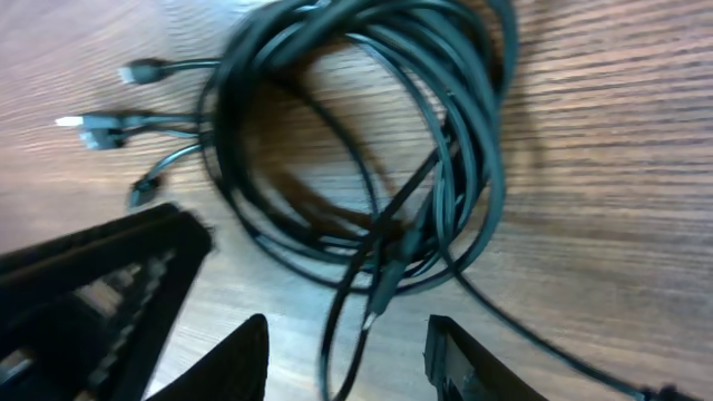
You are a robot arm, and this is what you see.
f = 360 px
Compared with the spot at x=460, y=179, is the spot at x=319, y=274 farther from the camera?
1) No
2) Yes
2
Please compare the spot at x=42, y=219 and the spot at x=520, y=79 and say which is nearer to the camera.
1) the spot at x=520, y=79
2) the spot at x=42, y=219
1
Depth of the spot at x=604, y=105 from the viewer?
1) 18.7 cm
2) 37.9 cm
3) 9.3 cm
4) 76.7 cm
3
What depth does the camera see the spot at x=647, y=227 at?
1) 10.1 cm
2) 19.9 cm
1
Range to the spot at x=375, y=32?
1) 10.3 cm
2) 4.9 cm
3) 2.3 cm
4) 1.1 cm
1
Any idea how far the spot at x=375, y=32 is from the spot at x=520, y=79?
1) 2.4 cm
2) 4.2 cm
2
